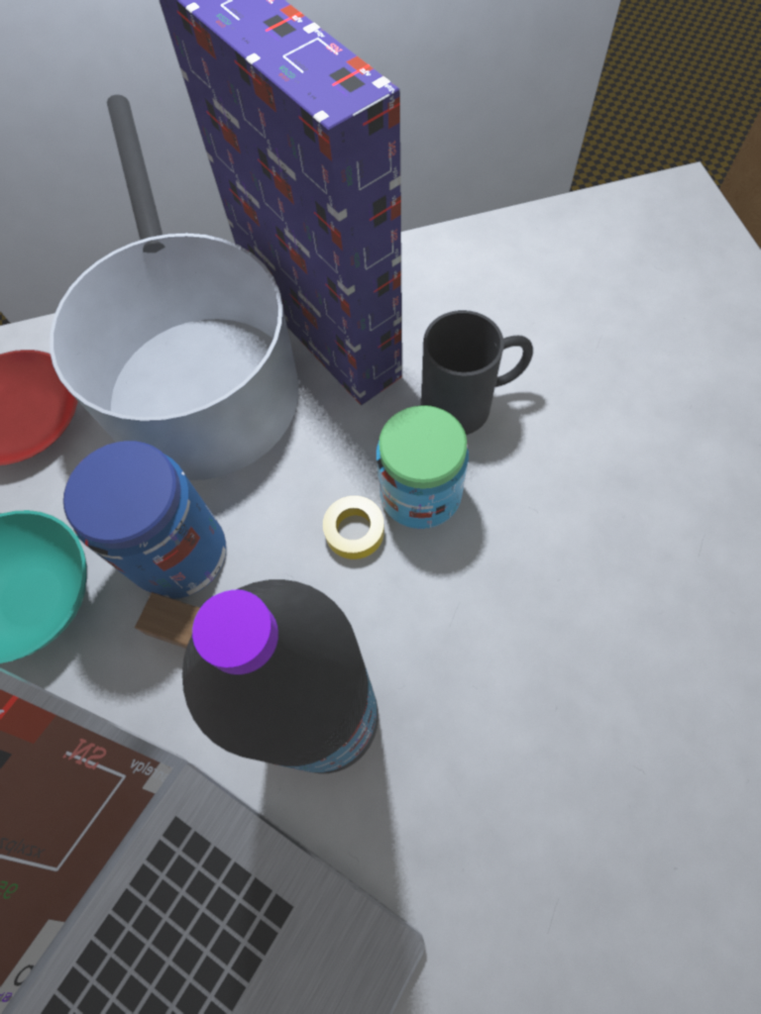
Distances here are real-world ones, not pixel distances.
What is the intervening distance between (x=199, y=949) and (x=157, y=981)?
0.034m

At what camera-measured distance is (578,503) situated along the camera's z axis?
60.1 centimetres

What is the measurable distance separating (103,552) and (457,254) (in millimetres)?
497

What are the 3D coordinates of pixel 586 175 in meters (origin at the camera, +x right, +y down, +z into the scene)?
(0.614, -0.990, 1.944)

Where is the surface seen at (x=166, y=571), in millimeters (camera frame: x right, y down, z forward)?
(-168, 51, 514)

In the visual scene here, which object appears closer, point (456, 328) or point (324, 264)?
point (324, 264)

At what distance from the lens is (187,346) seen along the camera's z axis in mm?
686

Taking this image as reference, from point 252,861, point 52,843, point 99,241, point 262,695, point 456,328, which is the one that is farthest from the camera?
point 99,241

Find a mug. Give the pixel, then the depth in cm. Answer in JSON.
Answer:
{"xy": [467, 353], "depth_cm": 61.8}

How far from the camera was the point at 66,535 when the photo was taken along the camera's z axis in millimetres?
572

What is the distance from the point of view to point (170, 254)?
0.617m

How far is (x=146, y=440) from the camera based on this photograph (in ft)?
1.816

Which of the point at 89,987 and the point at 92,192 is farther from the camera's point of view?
the point at 92,192

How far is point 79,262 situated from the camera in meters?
0.992

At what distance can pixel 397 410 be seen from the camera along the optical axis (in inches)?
25.54

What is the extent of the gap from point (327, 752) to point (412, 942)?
0.677 ft

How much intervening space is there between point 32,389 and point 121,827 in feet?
1.437

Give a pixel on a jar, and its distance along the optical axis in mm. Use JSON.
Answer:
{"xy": [421, 466], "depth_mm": 513}

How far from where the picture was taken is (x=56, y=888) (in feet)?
1.482
